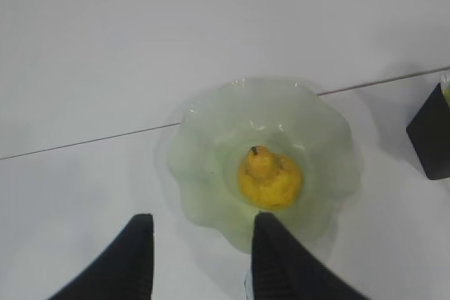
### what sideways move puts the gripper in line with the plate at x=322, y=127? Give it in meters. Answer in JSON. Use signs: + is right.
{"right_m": 0.152}

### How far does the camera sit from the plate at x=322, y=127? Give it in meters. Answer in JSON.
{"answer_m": 0.484}

